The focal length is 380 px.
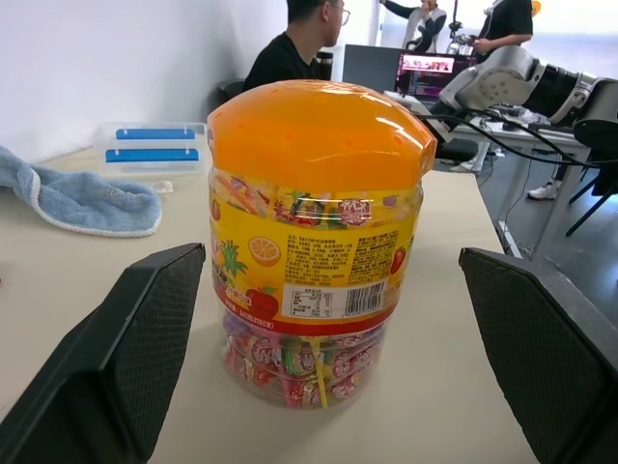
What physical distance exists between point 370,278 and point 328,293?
0.022 metres

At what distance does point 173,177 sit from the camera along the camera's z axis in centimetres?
60.4

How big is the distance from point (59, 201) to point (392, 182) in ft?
1.422

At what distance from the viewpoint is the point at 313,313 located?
0.635ft

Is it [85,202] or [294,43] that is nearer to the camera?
[85,202]

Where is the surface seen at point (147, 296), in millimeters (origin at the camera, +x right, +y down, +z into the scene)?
(-28, 11, 67)

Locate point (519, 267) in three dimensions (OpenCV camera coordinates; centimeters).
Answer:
(4.3, 0.7, 7.7)

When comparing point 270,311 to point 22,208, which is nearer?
point 270,311

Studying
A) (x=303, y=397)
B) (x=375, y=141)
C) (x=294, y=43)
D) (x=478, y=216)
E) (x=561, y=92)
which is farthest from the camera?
(x=294, y=43)

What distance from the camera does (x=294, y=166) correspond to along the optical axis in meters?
0.168

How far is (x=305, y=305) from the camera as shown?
191 mm

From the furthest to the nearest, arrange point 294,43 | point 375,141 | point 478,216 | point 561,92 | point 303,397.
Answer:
1. point 294,43
2. point 478,216
3. point 561,92
4. point 303,397
5. point 375,141

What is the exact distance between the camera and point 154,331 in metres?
0.069

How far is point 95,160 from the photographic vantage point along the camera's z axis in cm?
66.9

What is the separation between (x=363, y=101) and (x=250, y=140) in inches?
2.38

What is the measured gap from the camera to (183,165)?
0.622m

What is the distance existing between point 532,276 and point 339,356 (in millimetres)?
158

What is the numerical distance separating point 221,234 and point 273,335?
0.202 ft

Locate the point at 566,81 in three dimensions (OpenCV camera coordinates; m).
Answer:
(0.280, -0.164, 0.407)

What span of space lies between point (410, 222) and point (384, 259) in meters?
0.023

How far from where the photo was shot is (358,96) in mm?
194

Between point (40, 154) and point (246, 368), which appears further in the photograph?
point (40, 154)

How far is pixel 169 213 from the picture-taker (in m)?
0.485
